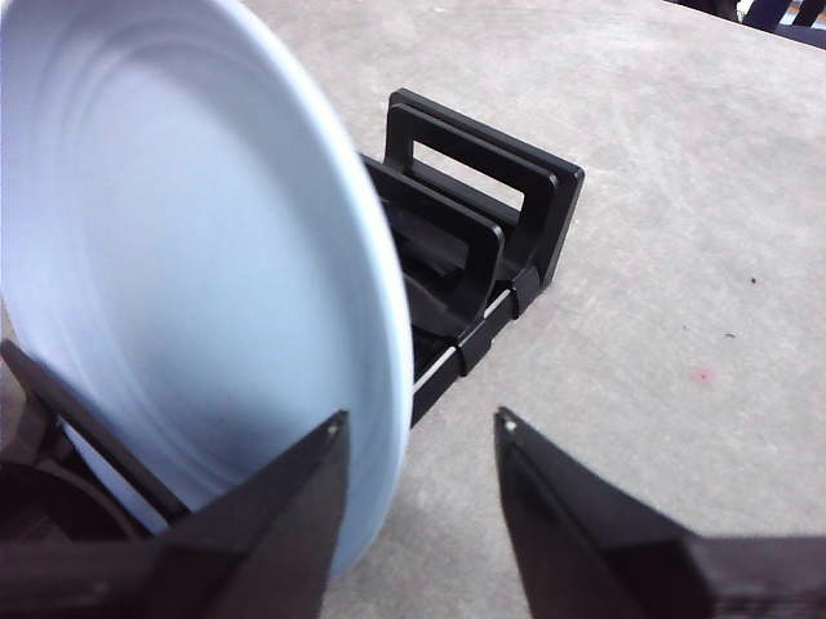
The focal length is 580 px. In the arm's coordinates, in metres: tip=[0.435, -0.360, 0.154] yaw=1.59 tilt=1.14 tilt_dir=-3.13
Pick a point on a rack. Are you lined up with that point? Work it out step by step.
Rack: pixel (491, 246)
Spot straight below the gripper: (422, 440)
Gap right in the image ≈ 0.033 m
Gap up in the image ≈ 0.131 m
Image right, in the arm's axes = (cos(yaw), sin(yaw)) = (cos(1.59), sin(1.59)) = (-0.019, 1.000)
Image up, in the arm's axes = (-sin(yaw), cos(yaw)) = (-1.000, -0.019)
Move = gap right × image right + gap up × image up = 0.033 × (-0.019, 1.000) + 0.131 × (-1.000, -0.019) = (-0.132, 0.031) m
Goal = tip + move = (0.435, -0.360) + (-0.132, 0.031) = (0.303, -0.329) m
Distance to move = √((-0.132)² + 0.031²) = 0.136 m
Lined up (within 0.02 m)? 0.136 ≥ 0.02, so no
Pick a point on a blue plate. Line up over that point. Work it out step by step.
Blue plate: pixel (195, 258)
Spot straight below the gripper: (422, 440)
Gap right in the image ≈ -0.067 m
Gap up in the image ≈ 0.060 m
Image right, in the arm's axes = (cos(yaw), sin(yaw)) = (cos(1.59), sin(1.59)) = (-0.019, 1.000)
Image up, in the arm's axes = (-sin(yaw), cos(yaw)) = (-1.000, -0.019)
Move = gap right × image right + gap up × image up = -0.067 × (-0.019, 1.000) + 0.060 × (-1.000, -0.019) = (-0.059, -0.068) m
Goal = tip + move = (0.435, -0.360) + (-0.059, -0.068) = (0.376, -0.428) m
Distance to move = √((-0.059)² + (-0.068)²) = 0.090 m
Already lined up (within 0.02 m)? 0.090 ≥ 0.02, so no
